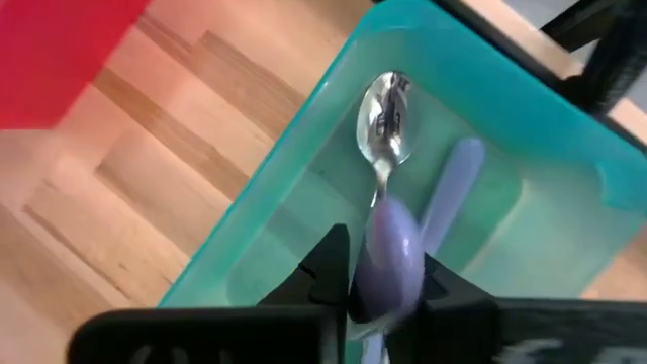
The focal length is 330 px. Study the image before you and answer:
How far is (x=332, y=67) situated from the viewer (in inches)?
7.56

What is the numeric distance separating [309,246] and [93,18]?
168mm

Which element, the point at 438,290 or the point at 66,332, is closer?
the point at 438,290

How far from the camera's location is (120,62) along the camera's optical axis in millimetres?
201

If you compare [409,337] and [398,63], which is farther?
[398,63]

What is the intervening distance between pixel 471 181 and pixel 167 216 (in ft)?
0.60

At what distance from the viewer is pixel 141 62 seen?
200 mm

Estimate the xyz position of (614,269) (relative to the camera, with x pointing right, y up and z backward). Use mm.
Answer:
(165, -50, -189)

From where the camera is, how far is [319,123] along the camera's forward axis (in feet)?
0.64

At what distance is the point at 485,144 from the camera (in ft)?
0.62

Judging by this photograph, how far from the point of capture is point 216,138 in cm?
20.0

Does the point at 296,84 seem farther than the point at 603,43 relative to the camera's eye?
Yes

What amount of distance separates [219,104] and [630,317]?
201mm

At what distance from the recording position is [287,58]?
7.67 inches

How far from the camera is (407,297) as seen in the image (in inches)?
2.56

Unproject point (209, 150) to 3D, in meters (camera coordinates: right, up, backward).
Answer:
(-0.073, 0.020, -0.200)

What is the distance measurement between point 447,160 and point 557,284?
0.320 feet
